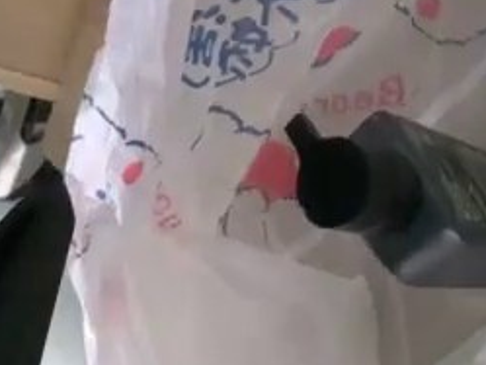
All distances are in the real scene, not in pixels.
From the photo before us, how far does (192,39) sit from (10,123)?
155.3 centimetres

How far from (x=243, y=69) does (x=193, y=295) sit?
0.383ft

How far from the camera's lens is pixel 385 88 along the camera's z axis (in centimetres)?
35.6

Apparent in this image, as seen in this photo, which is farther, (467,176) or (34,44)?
(34,44)

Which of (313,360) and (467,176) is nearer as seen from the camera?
(467,176)

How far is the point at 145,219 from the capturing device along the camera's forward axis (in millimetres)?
306

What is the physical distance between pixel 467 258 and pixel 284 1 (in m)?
0.141

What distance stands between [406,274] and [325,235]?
0.449ft

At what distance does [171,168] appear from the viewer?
31.4cm

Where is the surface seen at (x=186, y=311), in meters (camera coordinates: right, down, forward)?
(-0.029, 0.066, 0.323)

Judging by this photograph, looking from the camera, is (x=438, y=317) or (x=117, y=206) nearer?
(x=117, y=206)

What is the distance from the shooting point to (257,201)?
38.9cm

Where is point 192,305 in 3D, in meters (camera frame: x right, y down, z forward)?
(-0.026, 0.063, 0.326)

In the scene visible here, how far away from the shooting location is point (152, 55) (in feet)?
0.768

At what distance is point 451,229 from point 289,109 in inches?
6.11

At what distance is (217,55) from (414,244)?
139 mm

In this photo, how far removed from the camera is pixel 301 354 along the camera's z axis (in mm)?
339

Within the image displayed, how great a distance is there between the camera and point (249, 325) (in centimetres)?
34.1

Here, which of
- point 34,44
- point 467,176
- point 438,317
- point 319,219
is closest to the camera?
point 319,219

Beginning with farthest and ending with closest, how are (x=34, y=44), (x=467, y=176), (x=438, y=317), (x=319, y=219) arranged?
(x=34, y=44), (x=438, y=317), (x=467, y=176), (x=319, y=219)

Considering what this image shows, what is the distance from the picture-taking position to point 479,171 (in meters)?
0.271

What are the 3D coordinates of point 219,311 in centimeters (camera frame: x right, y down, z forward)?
(-1.2, 6.8, 33.5)

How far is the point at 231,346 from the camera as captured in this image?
33.6 centimetres
